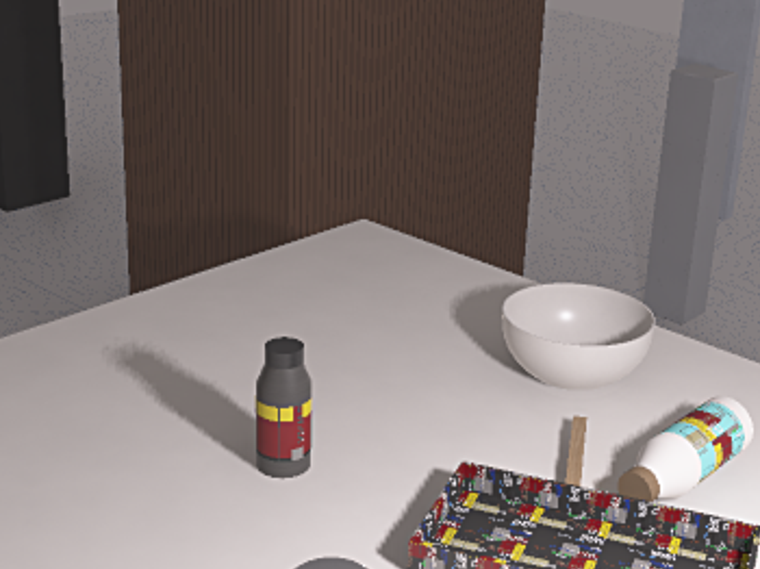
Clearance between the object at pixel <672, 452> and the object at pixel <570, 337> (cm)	8.7
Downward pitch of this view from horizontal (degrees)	23
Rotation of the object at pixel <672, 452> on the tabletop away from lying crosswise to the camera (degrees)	47
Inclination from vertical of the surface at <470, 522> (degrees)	90
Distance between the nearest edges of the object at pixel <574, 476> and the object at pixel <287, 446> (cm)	20.3
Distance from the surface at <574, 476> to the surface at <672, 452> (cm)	8.0
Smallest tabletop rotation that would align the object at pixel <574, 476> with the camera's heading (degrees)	10
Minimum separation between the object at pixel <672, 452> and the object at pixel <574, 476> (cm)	2.9
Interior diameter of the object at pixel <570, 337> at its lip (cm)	13.8
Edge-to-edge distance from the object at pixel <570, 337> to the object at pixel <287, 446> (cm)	22.1
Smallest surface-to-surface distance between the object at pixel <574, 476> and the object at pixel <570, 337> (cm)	5.1
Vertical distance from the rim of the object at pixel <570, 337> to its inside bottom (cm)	5.5
